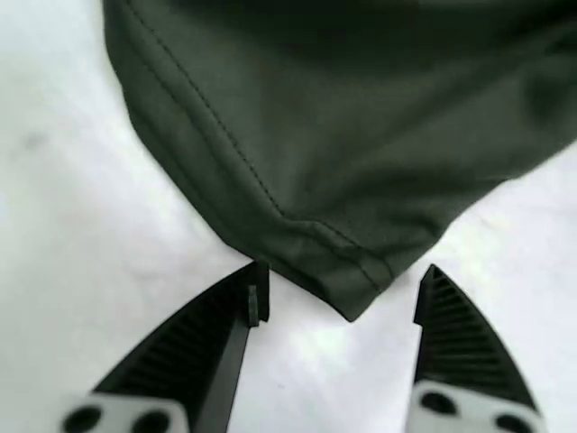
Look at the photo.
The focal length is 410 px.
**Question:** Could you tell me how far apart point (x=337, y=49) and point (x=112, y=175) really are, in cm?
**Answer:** around 8.3 centimeters

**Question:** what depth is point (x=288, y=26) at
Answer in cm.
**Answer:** around 11.3 centimeters

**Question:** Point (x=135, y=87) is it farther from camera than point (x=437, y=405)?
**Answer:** yep

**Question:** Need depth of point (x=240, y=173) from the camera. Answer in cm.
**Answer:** around 12.1 centimeters

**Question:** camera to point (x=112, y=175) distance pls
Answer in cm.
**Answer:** around 13.7 centimeters

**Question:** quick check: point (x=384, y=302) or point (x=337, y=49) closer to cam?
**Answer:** point (x=337, y=49)

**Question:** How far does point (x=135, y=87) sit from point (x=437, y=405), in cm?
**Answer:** around 11.5 centimeters

